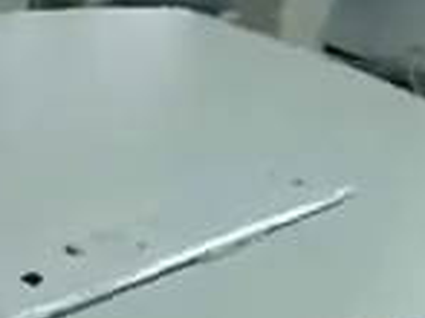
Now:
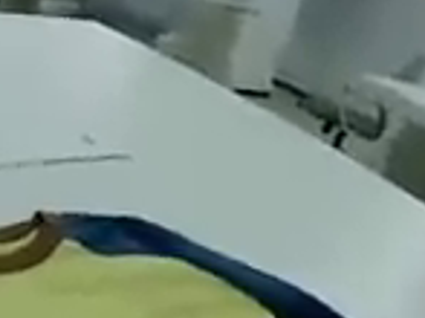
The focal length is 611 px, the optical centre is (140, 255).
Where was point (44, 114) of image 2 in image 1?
[214, 145]
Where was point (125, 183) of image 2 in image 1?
[367, 239]
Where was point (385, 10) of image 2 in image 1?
out of view
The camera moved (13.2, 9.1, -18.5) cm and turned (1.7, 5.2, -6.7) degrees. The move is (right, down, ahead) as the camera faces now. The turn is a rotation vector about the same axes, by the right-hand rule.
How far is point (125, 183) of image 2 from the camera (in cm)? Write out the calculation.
Match in image 1: (367, 239)
Lens distortion: too large to triangulate
Depth by eye ≈ 57.3 cm
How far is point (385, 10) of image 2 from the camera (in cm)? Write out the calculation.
Match in image 1: out of view, so can't triangulate
Depth by eye ≈ 459.1 cm
